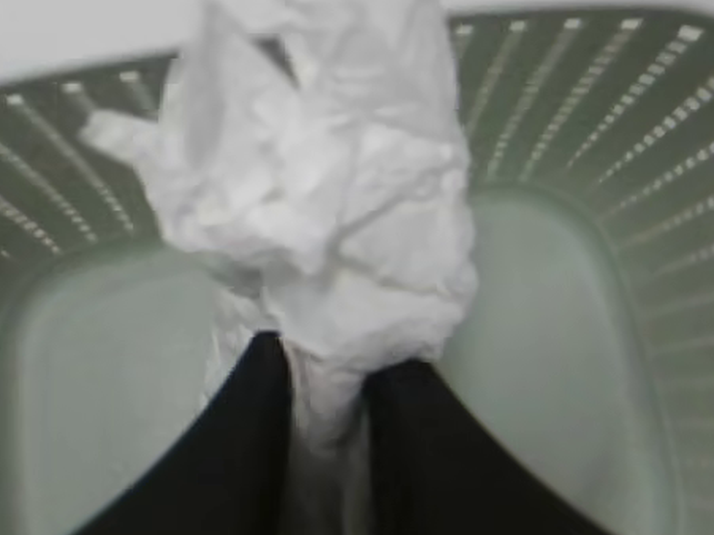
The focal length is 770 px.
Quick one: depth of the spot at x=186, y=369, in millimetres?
That's 218 millimetres.

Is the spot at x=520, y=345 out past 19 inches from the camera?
nope

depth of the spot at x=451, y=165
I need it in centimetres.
About 10.2 centimetres from the camera.

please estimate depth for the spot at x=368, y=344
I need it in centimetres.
It's 10.2 centimetres away.

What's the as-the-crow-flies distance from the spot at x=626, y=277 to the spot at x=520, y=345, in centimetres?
Approximately 3.6 centimetres.

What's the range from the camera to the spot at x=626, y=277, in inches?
It's about 8.9 inches away.

